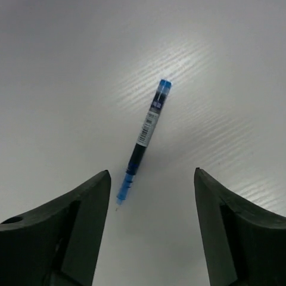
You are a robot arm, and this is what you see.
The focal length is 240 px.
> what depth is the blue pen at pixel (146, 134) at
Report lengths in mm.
~203 mm
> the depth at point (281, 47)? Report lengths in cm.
~19 cm
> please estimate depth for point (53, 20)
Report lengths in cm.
~20 cm
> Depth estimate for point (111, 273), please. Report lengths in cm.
~23 cm
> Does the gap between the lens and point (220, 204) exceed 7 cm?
yes
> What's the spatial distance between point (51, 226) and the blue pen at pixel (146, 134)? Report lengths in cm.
~14 cm
